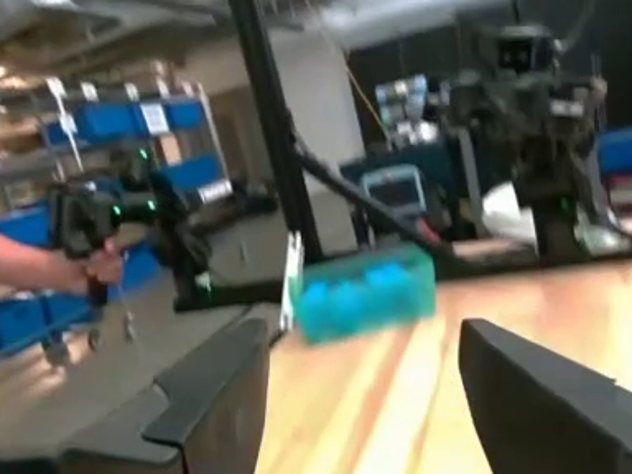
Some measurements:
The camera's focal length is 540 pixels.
Find how much deeper the spot at pixel x=33, y=2 is than the spot at pixel x=356, y=163 in this image. around 1.6 m
Give me the range from the camera to the spot at pixel x=10, y=61. around 5.0 m
From the camera, how far is the spot at pixel x=389, y=41? around 5.0 m
Of the two, the spot at pixel x=334, y=425 and the spot at pixel x=227, y=139, which one is farther back? the spot at pixel x=227, y=139
Compute the depth of the spot at pixel x=12, y=7 in camera coordinates. around 4.4 m
